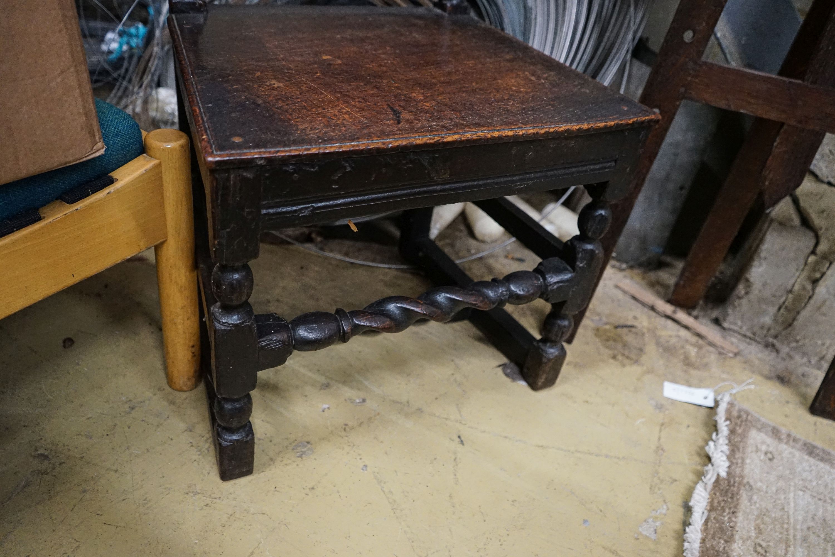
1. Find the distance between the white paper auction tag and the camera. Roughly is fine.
1.2 m
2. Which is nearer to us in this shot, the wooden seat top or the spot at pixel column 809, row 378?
the wooden seat top
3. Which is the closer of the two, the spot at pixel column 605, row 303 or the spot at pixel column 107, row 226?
the spot at pixel column 107, row 226
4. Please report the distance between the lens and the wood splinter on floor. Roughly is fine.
1.3 m
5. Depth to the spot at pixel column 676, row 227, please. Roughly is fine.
1.4 m
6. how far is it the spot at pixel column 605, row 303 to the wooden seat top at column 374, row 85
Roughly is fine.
0.6 m
